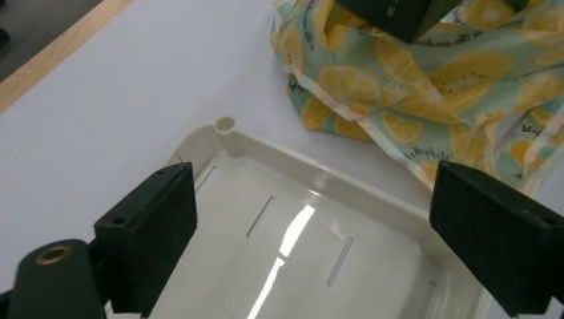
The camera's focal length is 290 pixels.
[request] Estimate the distance between the camera and the point at (256, 213). Reply in plain English.
[reply] It's roughly 21.5 centimeters from the lens.
[request] From where this photo was taken, how far away is the point at (186, 281)? Reply in plain English.
[reply] 19.8 centimeters or so.
[request] From this vantage point, how far off is the point at (478, 95)? Reply in plain English.
[reply] Depth: 17.6 centimeters.
[request] Need the closer of the point at (250, 249) and the point at (373, 79) to the camera. Reply in plain English.
[reply] Closer: the point at (373, 79)
[request] How far away does the point at (146, 298) sit from the point where this was shot? Reply in plain English.
[reply] That's 6.9 centimeters.
[request] camera to the point at (333, 99) distance pls
Reply in plain English.
[reply] Roughly 18.6 centimeters from the viewpoint.
[request] Compute the norm of the vector from the point at (478, 95) to the point at (250, 249). Reply in plain English.
[reply] The distance is about 17.8 centimeters.
